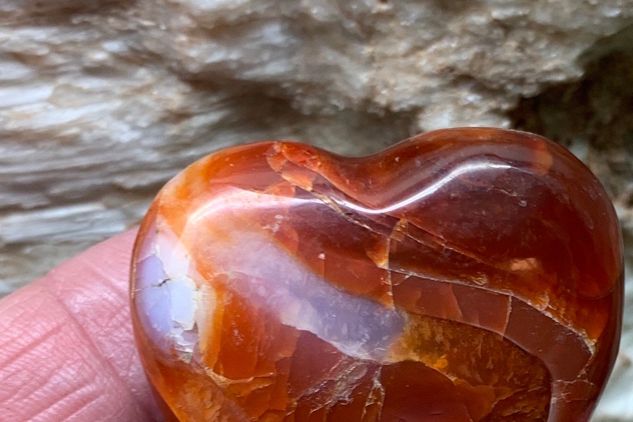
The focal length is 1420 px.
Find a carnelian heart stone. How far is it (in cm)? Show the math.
Pixel: (379, 335)
Edges: (145, 359), (619, 308)
Span in the image = sqrt((619 - 145)^2 + (359 - 308)^2) = 477 px
Real span ≈ 4.6 cm
Depth = focal length * real span / span in the image = 1420 * 4.6 / 477 = 13.7 cm
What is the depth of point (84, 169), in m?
0.16
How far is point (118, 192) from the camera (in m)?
0.16
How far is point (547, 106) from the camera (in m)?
0.16
